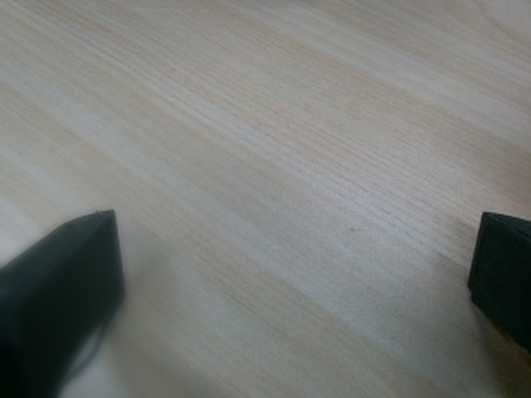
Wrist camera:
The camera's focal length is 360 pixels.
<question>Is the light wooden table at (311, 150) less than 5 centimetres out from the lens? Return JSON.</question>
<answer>{"answer": false}</answer>
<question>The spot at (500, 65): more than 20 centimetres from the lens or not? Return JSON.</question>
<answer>{"answer": false}</answer>
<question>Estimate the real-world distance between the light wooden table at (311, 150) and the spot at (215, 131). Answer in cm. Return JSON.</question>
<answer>{"answer_cm": 3.3}</answer>
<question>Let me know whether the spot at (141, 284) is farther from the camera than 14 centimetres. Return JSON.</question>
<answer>{"answer": false}</answer>
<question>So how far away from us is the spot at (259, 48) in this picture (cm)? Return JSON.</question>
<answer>{"answer_cm": 13.9}</answer>
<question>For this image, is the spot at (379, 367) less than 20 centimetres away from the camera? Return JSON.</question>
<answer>{"answer": true}</answer>
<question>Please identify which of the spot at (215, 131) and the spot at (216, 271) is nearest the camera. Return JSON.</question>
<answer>{"answer": "spot at (216, 271)"}</answer>
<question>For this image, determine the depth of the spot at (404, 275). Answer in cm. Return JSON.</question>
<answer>{"answer_cm": 10.0}</answer>
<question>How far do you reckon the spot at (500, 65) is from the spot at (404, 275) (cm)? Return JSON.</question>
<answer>{"answer_cm": 9.5}</answer>
